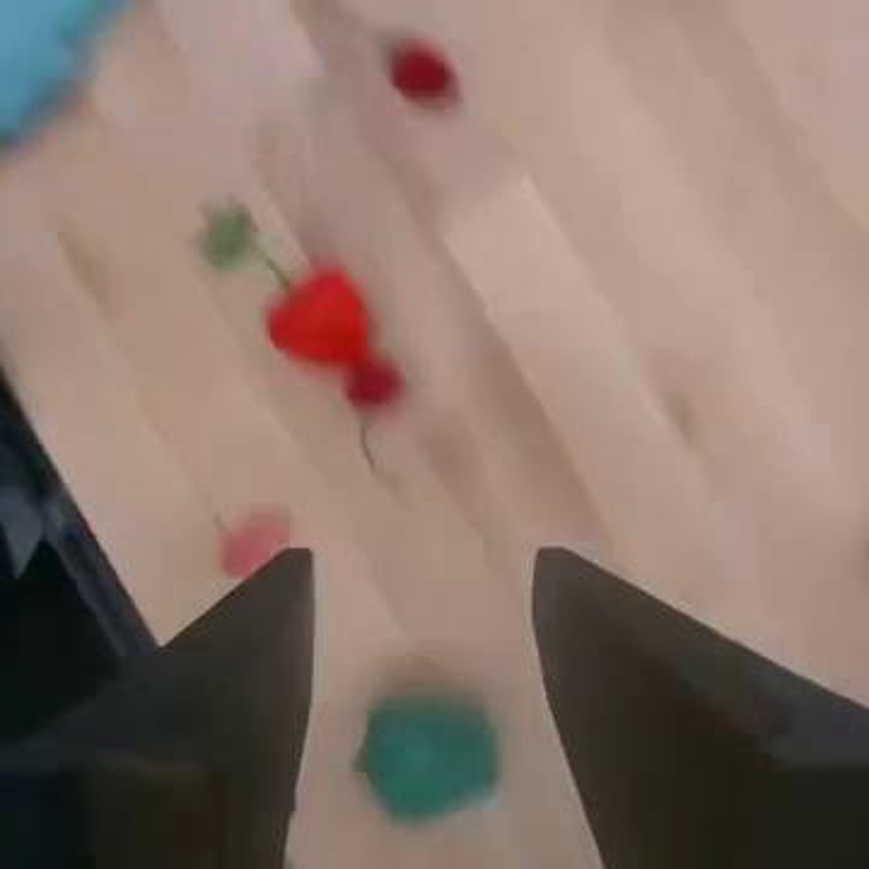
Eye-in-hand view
How wide does the red strawberry at 322,324 measure? -> About 3.9 centimeters.
Find the depth of the red berry at 423,76. -> About 31.6 centimeters.
